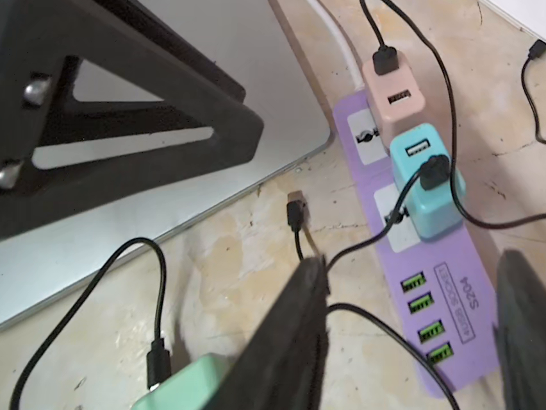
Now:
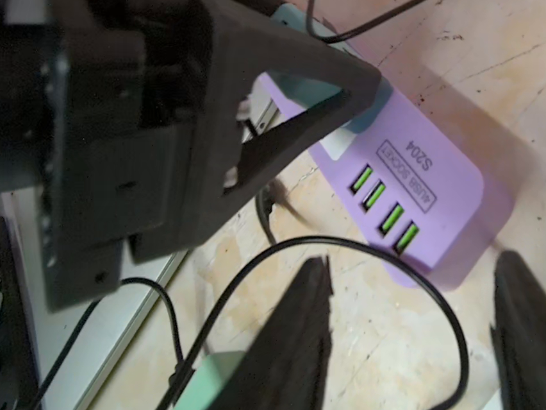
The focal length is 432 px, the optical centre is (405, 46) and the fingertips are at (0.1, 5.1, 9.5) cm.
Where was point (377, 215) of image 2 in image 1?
[421, 321]
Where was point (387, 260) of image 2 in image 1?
[420, 362]
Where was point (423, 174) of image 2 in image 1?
[469, 310]
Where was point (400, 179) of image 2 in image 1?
[448, 304]
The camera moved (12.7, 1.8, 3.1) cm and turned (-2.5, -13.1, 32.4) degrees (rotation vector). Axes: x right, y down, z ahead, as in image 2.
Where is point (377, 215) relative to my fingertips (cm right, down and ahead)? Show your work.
In image 1: (421, 321)
Lens distortion: small
Corrected for the turn = (421, 321) rotated by (2.5, 13.1, -32.4) degrees = (666, 234)
Disparity in x = 666 − 377 = 289 px
Pixels from centre = 666 − 405 = 261 px
Depth = (focal length × move right − pixels from centre × move ahead) / disparity = (432 × 12.7 − 261 × 3.1) / 289 = (5486.4 − 809.1) / 289 = 4677.3 / 289 = 16.2 cm
Right of the camera ≈ -1.1 cm
Down from the camera ≈ 5.9 cm
From the fingertips = (right, down, depth) − fingertips = (-1.1, 5.9, 16.2) − (0.1, 5.1, 9.5) = (-1.2, 0.8, 6.7) cm
Would closing now pinch that exact spot? no
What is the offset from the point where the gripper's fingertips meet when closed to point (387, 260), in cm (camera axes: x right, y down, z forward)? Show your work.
In image 1: (420, 362)
Lens distortion: small
Corrected for the turn = (420, 362) rotated by (2.5, 13.1, -32.4) degrees = (688, 271)
Disparity in x = 688 − 387 = 301 px
Pixels from centre = 688 − 405 = 283 px
Depth = (focal length × move right − pixels from centre × move ahead) / disparity = (432 × 12.7 − 283 × 3.1) / 301 = (5486.4 − 877.3) / 301 = 4609.1 / 301 = 15.3 cm
Right of the camera ≈ -0.7 cm
Down from the camera ≈ 7.1 cm
From the fingertips = (right, down, depth) − fingertips = (-0.7, 7.1, 15.3) − (0.1, 5.1, 9.5) = (-0.8, 2.0, 5.8) cm
Would closing now pinch that exact spot? no
